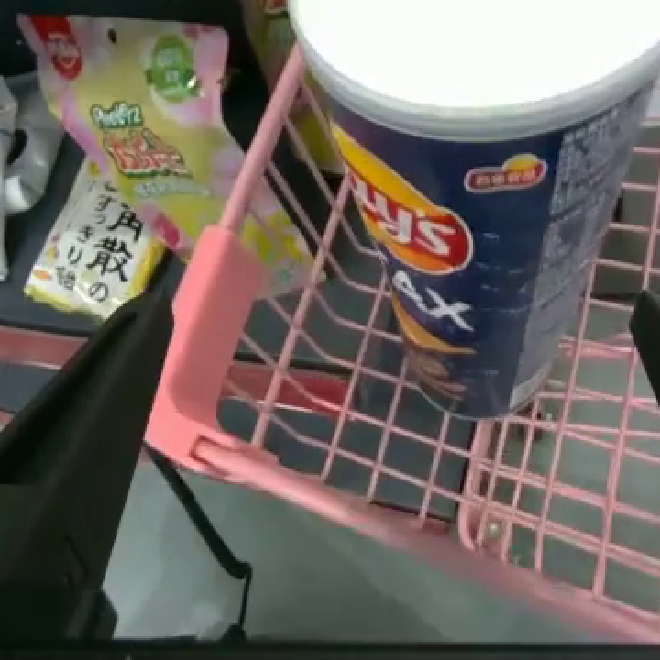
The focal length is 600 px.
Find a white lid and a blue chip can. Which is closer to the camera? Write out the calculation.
White lid: at (472, 70), depth ≈ 9.2 cm
Blue chip can: at (484, 211), depth ≈ 11.4 cm
Depths: 9.2 < 11.4
Closer to the camera: white lid
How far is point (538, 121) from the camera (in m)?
0.091
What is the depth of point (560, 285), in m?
0.154
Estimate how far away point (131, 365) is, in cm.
10.0
